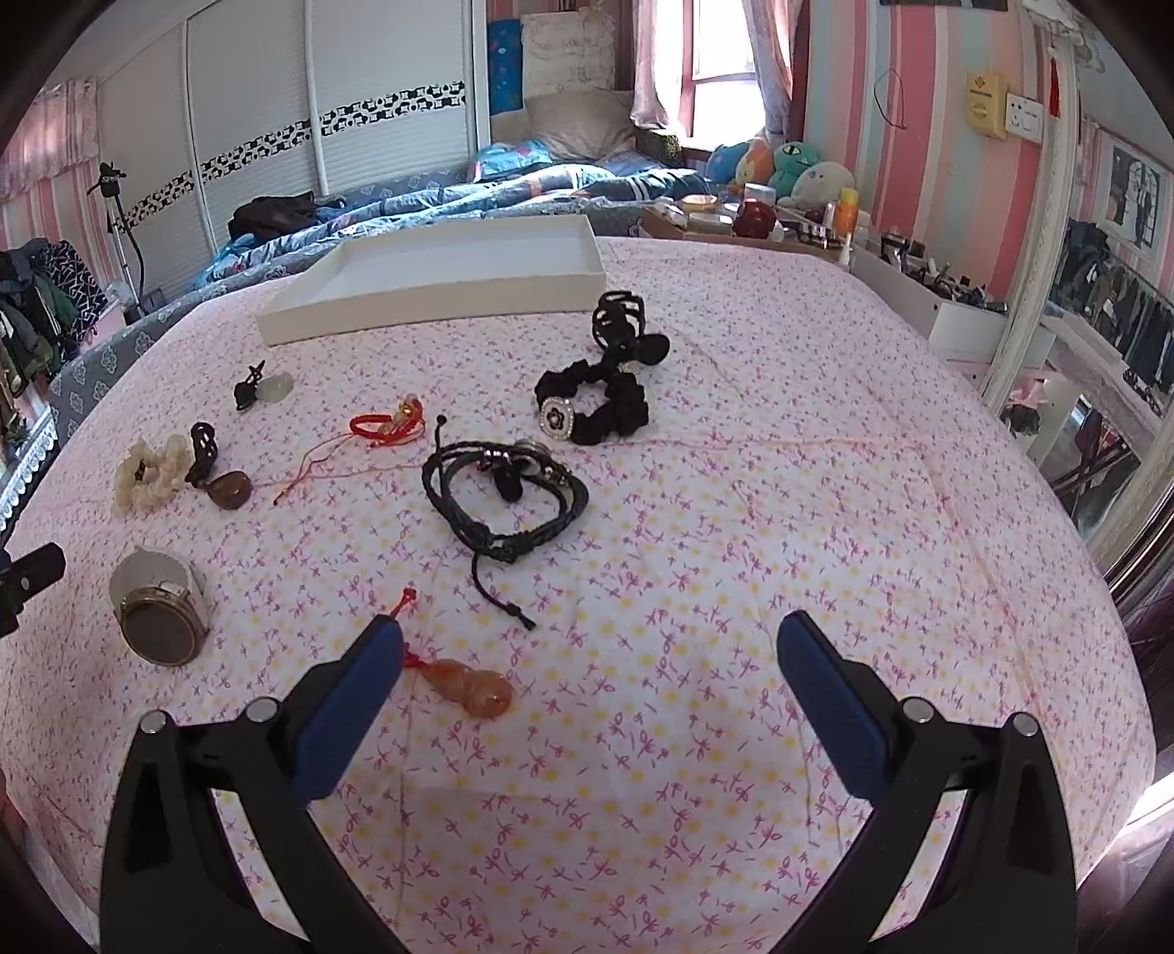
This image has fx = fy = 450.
the black scrunchie at (621, 415)/the shallow white tray farther from lens:
The shallow white tray
